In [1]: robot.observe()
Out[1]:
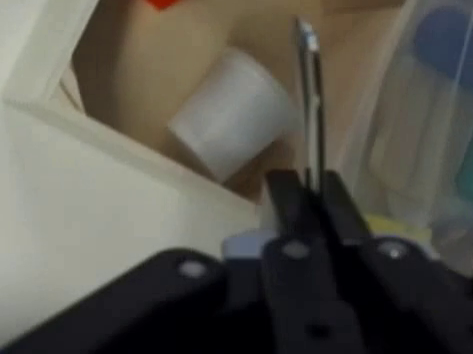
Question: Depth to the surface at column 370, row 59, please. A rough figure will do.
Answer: 33 cm

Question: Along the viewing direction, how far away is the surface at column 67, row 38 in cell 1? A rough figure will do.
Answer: 25 cm

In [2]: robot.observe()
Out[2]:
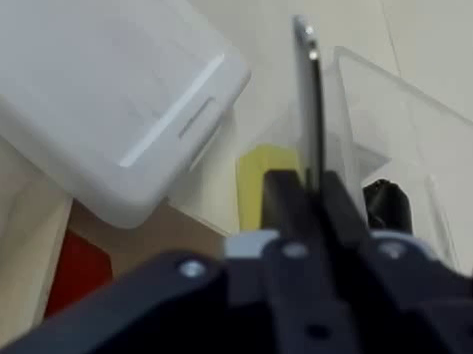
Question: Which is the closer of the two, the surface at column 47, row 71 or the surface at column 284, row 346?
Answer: the surface at column 284, row 346

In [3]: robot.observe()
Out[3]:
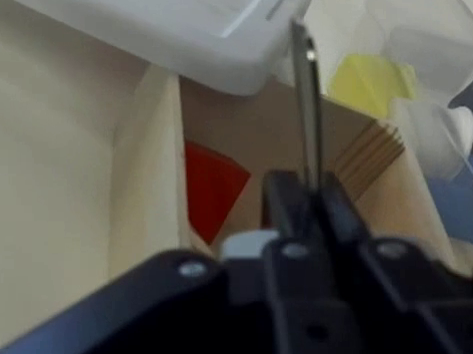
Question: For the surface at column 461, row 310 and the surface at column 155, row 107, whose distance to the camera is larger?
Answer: the surface at column 155, row 107

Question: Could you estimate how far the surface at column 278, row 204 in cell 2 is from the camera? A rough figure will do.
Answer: 15 cm

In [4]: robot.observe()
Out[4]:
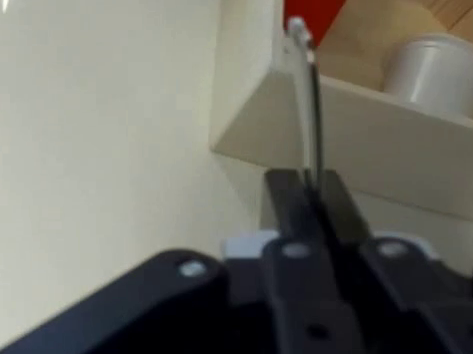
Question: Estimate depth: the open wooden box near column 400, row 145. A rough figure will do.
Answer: 29 cm

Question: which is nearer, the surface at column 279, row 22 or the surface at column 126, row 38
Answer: the surface at column 279, row 22

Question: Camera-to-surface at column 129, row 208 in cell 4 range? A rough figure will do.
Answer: 28 cm

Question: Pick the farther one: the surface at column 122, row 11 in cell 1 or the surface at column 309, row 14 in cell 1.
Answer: the surface at column 309, row 14 in cell 1

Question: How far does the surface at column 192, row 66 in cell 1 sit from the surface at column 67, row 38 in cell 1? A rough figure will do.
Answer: 10 cm

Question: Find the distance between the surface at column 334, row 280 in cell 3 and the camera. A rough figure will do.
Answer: 12 cm

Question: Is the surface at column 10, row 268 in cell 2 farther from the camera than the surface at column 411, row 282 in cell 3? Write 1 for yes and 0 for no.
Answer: 1

